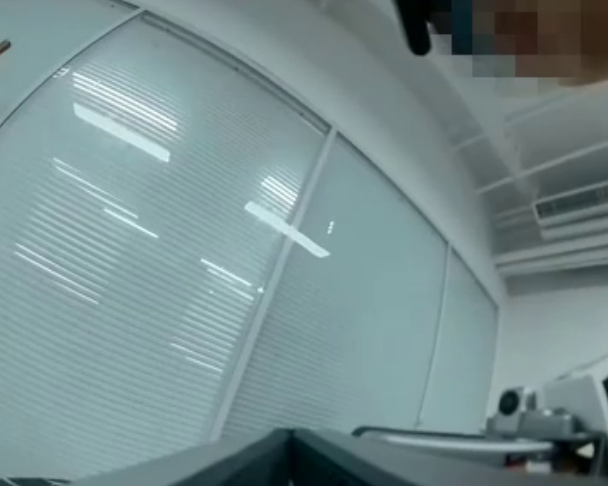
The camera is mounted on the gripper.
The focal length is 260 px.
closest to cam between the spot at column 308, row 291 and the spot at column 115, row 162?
Pretty sure it's the spot at column 115, row 162.
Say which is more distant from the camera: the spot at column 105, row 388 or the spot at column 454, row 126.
The spot at column 454, row 126, it's more distant.
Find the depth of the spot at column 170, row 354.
Maybe 66.9 centimetres.
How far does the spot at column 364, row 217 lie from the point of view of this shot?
Somewhere near 132.0 centimetres.
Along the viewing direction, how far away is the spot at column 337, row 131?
The depth is 136.9 centimetres.
